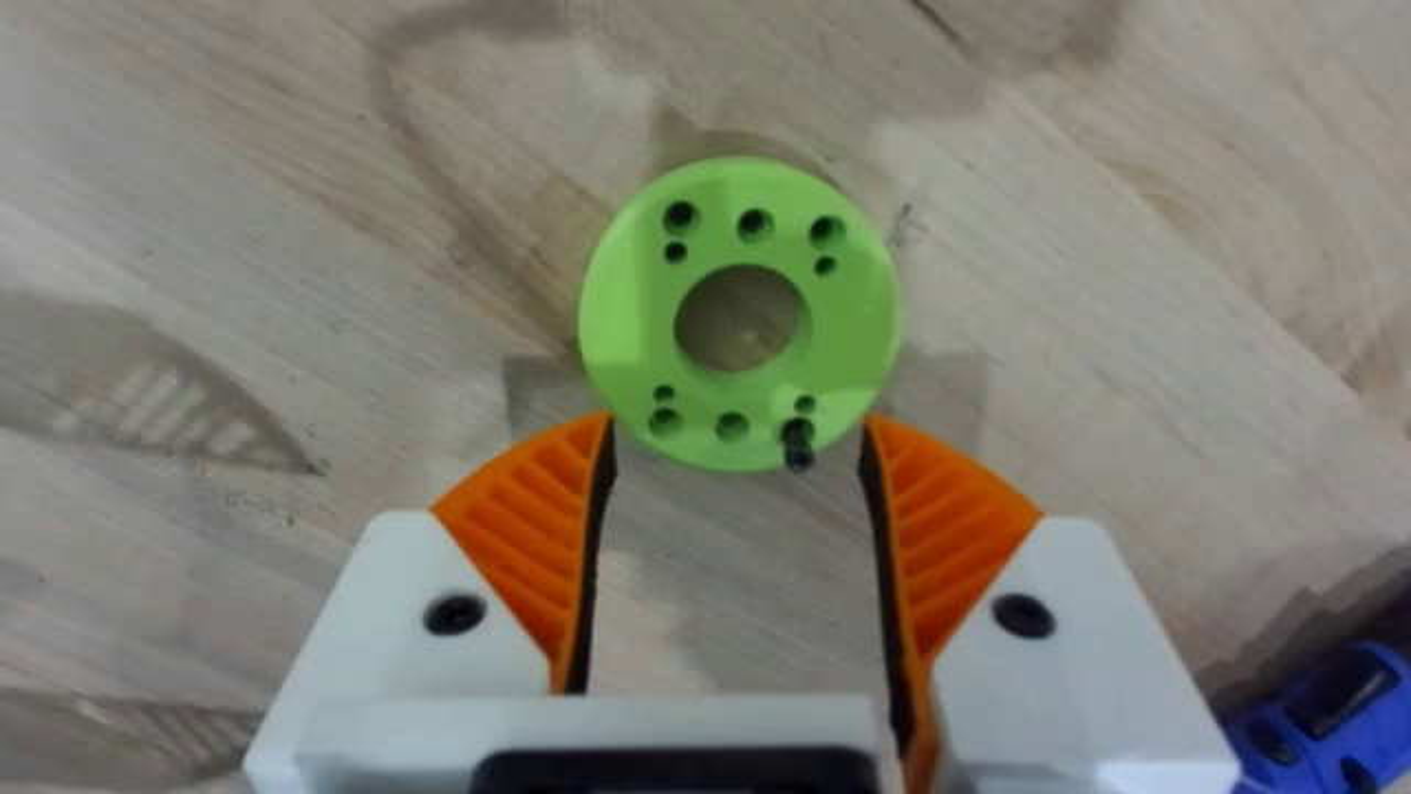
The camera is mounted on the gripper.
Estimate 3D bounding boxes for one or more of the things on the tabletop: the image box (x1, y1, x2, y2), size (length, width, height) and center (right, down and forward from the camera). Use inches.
- green round disc: [580, 157, 900, 472], [3.3, 3.3, 0.8], [0.3, -0.9, 8.8] in

